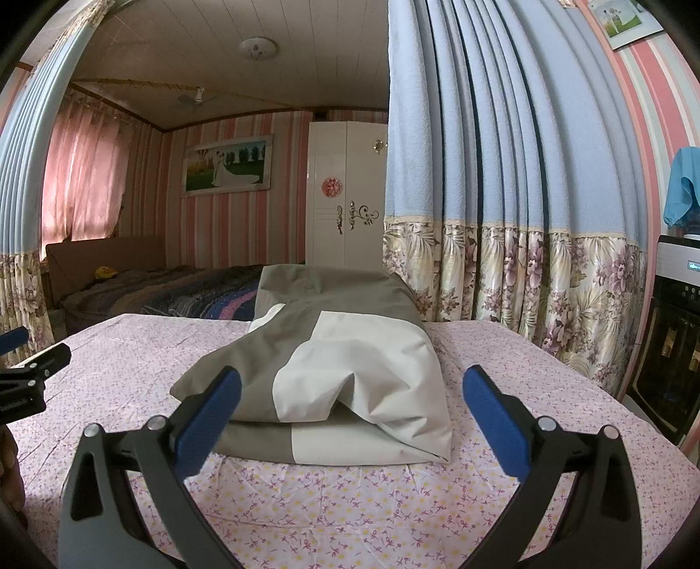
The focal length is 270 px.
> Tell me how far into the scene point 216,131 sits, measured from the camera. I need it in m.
2.9 m
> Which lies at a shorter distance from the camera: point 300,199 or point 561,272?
Point 561,272
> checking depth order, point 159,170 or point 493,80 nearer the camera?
Point 493,80
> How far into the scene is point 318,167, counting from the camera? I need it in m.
2.6 m
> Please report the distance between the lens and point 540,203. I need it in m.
0.5 m
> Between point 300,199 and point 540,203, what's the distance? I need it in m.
3.0 m
